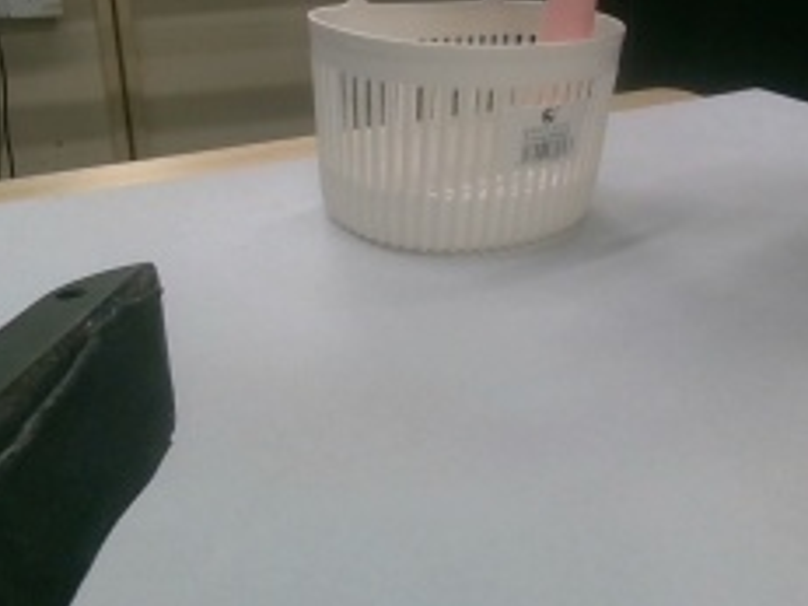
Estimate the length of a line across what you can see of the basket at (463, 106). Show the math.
Actual size ≈ 13.9 cm
Opposite edges: (313, 50), (605, 107)
Size in pixels = √((605 - 313)² + (107 - 50)²) = 298 px
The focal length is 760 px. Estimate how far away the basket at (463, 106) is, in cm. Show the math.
Depth = focal length · actual size / size in pixels = 760 · 13.9 / 298 = 35.4 cm
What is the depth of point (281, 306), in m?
0.314
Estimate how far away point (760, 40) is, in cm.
117.3
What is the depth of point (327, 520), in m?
0.212
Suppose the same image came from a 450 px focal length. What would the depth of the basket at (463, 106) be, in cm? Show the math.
Depth = focal length · actual size / size in pixels = 450 · 13.9 / 298 = 21.0 cm
